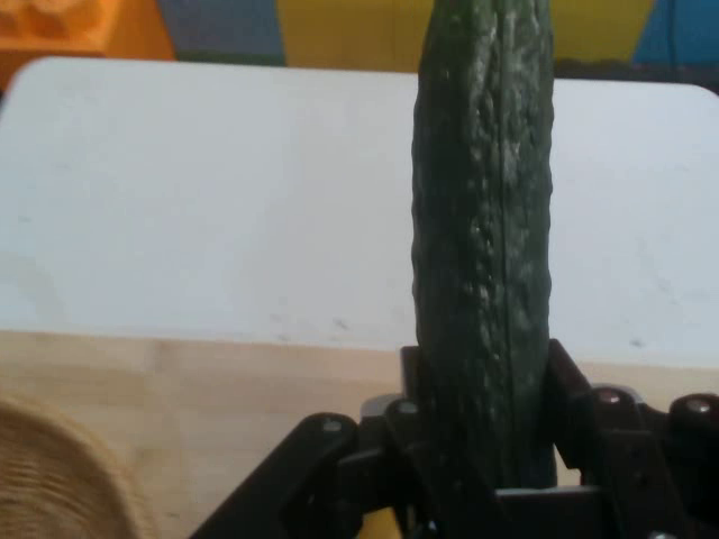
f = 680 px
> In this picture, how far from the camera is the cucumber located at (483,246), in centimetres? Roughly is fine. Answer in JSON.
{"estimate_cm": 15}
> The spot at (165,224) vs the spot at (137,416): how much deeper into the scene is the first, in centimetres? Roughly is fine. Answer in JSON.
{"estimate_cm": 10}
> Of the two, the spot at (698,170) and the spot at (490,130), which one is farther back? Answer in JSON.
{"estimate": "spot at (698,170)"}
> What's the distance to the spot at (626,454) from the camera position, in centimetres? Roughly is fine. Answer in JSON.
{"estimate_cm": 11}
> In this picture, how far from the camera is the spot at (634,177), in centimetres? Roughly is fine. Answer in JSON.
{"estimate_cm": 53}
